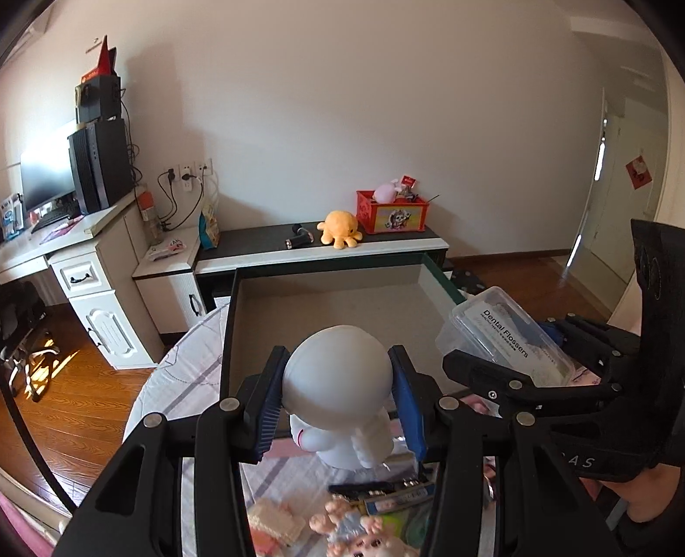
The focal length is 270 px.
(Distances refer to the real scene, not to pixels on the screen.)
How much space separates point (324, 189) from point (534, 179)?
172.3cm

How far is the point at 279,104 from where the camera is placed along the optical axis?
1.03 m

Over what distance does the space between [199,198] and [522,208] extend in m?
2.27

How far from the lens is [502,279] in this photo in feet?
5.98

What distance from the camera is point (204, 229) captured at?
41.95 inches

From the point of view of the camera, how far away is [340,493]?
0.17m

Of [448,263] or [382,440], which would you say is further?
[448,263]

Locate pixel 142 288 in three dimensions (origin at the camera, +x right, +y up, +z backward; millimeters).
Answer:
(-855, -40, -916)

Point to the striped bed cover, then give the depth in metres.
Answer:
(177,380), 0.248 metres

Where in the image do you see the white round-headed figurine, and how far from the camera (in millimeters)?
(340, 389), 88 millimeters

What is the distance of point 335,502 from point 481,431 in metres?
0.15

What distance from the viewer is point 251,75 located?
0.91m

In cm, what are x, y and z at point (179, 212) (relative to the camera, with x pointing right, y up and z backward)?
(-80.8, 33.1, -113.1)

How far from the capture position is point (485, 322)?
14.2 cm

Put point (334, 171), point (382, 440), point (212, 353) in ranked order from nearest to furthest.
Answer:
point (382, 440) < point (212, 353) < point (334, 171)

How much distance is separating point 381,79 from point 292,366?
4.719ft

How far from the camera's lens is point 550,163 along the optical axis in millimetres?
1613

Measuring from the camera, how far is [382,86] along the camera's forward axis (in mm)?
1092

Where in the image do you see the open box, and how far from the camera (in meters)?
(231, 310), 0.284 meters

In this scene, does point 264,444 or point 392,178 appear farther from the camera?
point 392,178
